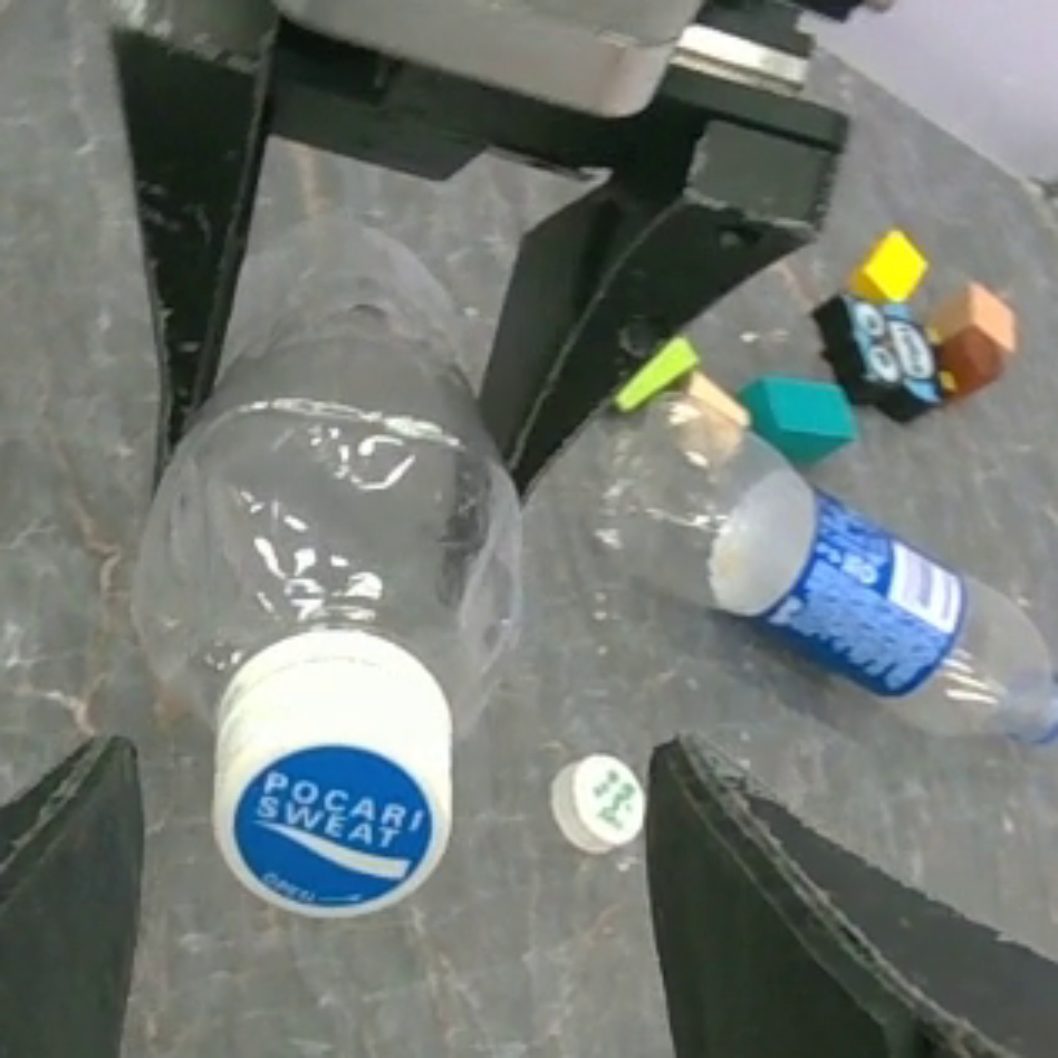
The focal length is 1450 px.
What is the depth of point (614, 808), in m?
0.464
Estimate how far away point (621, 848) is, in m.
0.474
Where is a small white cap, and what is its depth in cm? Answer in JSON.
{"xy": [597, 788], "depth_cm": 46.3}
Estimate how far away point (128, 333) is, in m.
0.440
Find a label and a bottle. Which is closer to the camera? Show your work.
Label: at (872, 611), depth: about 51.5 cm
Bottle: at (329, 584), depth: about 20.3 cm
Comparison: 20.3 < 51.5
Closer to the camera: bottle
